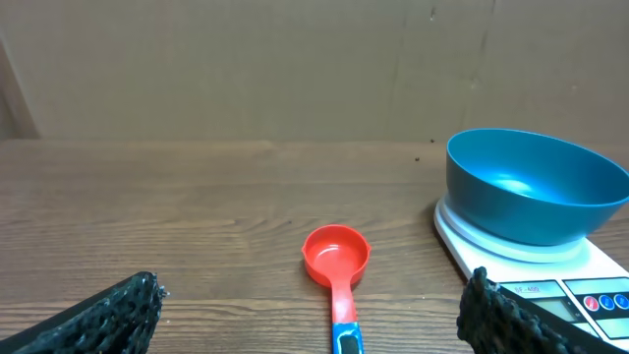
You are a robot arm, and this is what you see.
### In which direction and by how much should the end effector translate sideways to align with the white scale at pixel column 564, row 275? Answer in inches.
right: 9.3 inches

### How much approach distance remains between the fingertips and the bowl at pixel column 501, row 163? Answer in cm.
around 30.0 centimeters

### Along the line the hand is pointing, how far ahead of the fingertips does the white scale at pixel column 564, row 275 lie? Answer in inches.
around 6.2 inches

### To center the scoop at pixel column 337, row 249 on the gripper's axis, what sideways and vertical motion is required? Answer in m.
right: 0.024 meters, down: 0.145 meters

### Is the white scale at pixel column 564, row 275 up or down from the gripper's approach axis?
down

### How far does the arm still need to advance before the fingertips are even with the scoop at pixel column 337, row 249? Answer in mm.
around 200 millimeters

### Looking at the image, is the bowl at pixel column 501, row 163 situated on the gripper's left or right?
right

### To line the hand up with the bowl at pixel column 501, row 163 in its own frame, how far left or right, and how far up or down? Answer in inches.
right: 9.3 inches, down: 3.5 inches

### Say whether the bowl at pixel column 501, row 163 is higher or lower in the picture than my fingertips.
higher

